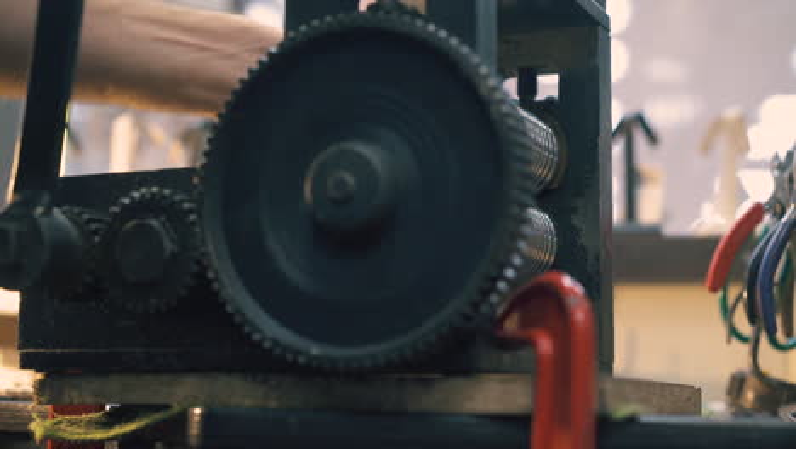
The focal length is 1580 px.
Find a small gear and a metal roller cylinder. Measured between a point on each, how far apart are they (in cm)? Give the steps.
Small gear: at (150, 250), depth ~ 89.9 cm
Metal roller cylinder: at (528, 252), depth ~ 94.1 cm
Offset across the image ~ 21.8 cm
Depth offset = 94.1 - 89.9 = 4.2 cm
Distance = sqrt(offset across the image**2 + depth offset**2) = sqrt(21.8**2 + 4.2**2) = 22.2 cm
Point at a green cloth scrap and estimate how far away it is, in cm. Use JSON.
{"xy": [101, 424], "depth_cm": 96.3}
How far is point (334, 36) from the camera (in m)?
0.871
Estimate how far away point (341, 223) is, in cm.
84.7
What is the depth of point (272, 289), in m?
0.878
